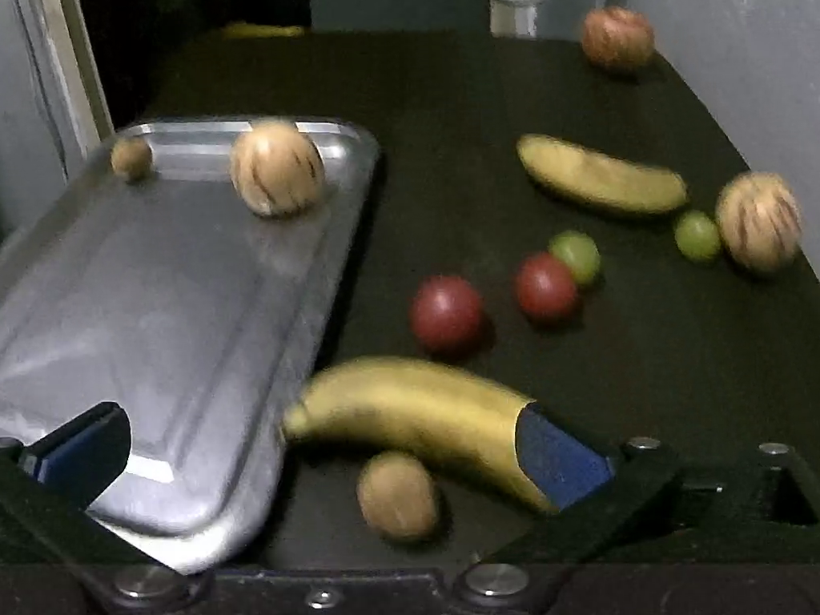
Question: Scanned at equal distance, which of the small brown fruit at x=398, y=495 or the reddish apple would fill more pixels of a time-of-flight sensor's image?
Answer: the reddish apple

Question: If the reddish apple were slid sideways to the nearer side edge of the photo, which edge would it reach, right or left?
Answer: right

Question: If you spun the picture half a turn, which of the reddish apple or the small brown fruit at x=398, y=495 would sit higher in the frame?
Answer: the small brown fruit

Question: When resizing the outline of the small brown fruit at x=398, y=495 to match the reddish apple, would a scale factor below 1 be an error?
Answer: yes

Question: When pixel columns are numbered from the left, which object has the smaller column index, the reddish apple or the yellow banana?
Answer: the yellow banana

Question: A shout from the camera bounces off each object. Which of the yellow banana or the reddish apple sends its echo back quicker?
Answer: the yellow banana

